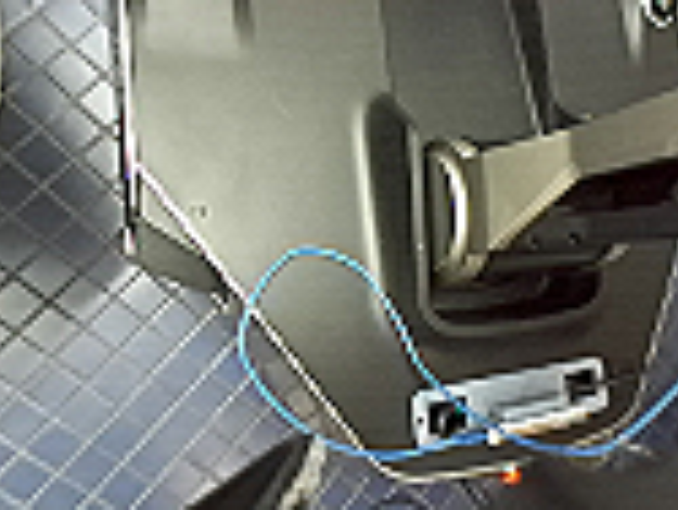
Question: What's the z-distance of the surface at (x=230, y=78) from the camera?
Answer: 418 mm.

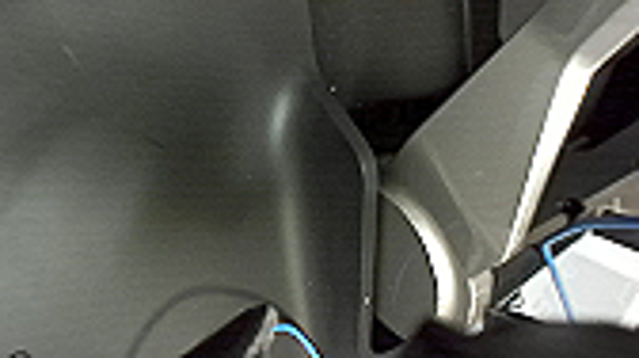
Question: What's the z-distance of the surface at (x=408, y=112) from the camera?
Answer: 283 mm.

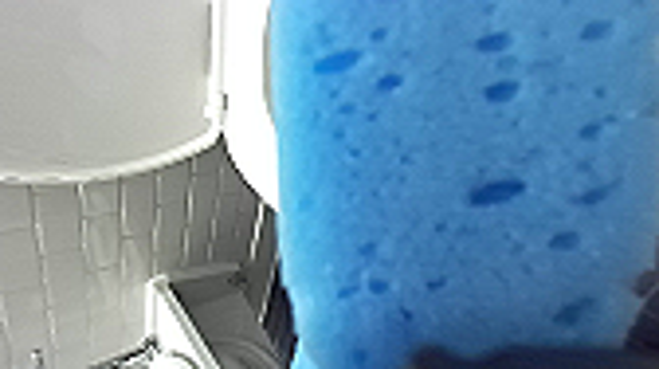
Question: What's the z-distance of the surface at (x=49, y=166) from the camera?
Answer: 410 mm.

